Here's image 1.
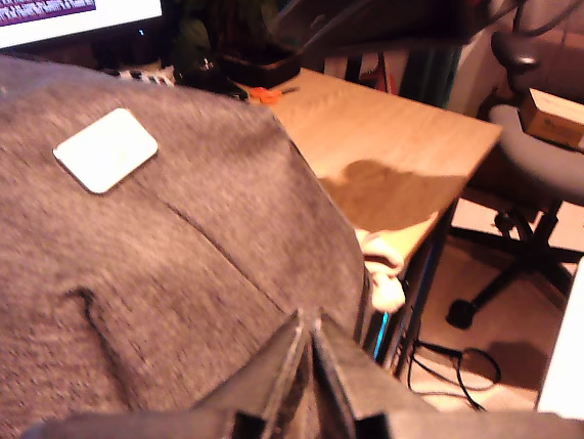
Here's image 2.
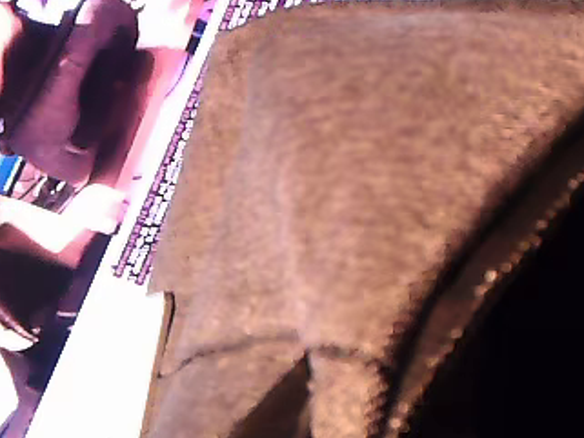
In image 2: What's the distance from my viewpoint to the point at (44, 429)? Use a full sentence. The estimated depth of the point at (44, 429) from the camera is 21.2 inches.
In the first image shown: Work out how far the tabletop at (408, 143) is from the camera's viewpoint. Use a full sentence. The tabletop at (408, 143) has a depth from the camera of 26.5 inches.
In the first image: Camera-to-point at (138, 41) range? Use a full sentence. From where the picture was taken, the point at (138, 41) is about 27.9 inches away.
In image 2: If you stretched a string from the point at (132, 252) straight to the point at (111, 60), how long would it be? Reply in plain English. Straight-line distance, the point at (132, 252) to the point at (111, 60): 4.9 inches.
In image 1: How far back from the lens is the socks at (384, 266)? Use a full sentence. Relative to the camera, the socks at (384, 266) sit at a depth of 15.7 inches.
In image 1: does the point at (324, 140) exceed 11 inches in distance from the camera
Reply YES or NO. YES
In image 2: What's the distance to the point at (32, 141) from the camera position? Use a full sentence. From where the picture was taken, the point at (32, 141) is about 20.2 inches away.
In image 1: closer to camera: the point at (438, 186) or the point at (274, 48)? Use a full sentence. Between the point at (438, 186) and the point at (274, 48), the one closer to the camera is the point at (438, 186).
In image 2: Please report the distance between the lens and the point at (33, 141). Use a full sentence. The photo places the point at (33, 141) at a depth of 20.2 inches.
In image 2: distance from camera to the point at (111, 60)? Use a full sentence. Seen from the camera, the point at (111, 60) lies at a depth of 20.6 inches.
